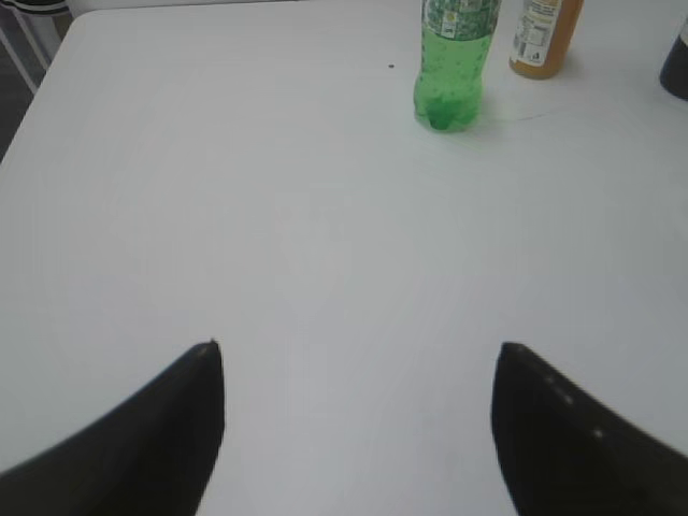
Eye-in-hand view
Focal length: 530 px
Operator: camera to the point at <108, 392> distance pls
Robot: 33.8 centimeters.
Operator: Given the point at <209, 411> and the point at <101, 171>, return the one closer to the camera.
Robot: The point at <209, 411>.
Operator: Check if the point at <109, 159> is closer to camera than the point at <359, 423>. Return a boolean.
Robot: False
Operator: If I'm looking through this camera, how far away is the point at <655, 194>?
Robot: 45.9 centimeters.
